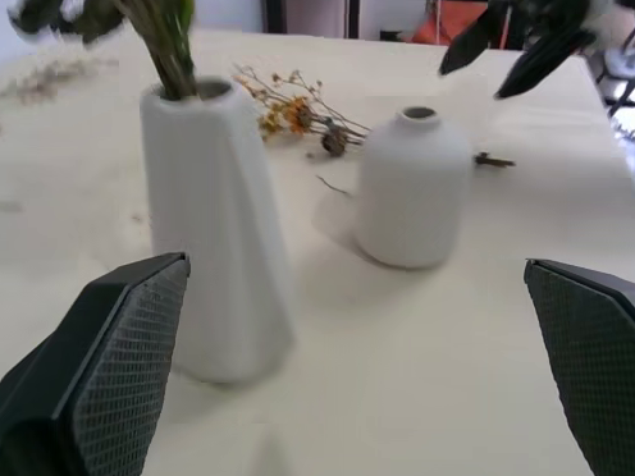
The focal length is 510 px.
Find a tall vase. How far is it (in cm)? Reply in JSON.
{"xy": [211, 197], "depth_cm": 21.0}
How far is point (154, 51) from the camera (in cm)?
19.9
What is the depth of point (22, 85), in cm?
68.4
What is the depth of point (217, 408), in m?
0.255
